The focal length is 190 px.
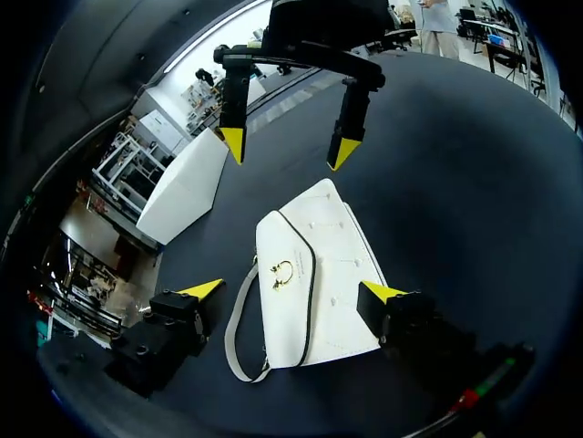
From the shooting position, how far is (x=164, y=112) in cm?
365.6

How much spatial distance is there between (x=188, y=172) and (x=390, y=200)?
51.9 centimetres

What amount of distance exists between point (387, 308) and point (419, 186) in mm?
225

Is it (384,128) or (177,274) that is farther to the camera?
(177,274)

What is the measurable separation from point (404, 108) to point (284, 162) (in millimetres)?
323

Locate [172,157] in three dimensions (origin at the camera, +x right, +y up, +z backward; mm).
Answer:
(-2839, 1444, -3834)

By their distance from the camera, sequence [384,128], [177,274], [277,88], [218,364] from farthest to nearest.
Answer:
[277,88] → [177,274] → [384,128] → [218,364]

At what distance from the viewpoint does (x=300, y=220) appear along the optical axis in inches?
9.31

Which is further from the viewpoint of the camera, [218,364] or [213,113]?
[213,113]

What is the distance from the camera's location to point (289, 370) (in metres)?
0.183

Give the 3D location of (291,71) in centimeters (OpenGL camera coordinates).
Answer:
(-0.1, 140.0, -146.6)

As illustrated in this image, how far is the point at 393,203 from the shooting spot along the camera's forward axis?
240 mm

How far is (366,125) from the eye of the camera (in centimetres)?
36.8

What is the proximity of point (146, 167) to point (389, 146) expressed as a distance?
4.350 metres

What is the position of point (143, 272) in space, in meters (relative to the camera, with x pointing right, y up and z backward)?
(-2.918, -1.078, -2.877)

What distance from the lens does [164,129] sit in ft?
12.174

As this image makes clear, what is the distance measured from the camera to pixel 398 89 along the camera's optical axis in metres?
0.387

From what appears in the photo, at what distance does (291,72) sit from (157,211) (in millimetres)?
1628

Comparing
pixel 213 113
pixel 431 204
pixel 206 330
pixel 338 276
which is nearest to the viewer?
pixel 206 330

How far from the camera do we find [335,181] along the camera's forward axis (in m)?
0.325

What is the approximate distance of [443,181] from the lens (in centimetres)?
20.7

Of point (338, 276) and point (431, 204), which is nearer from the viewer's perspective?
point (338, 276)

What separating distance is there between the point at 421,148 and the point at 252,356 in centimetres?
41.7
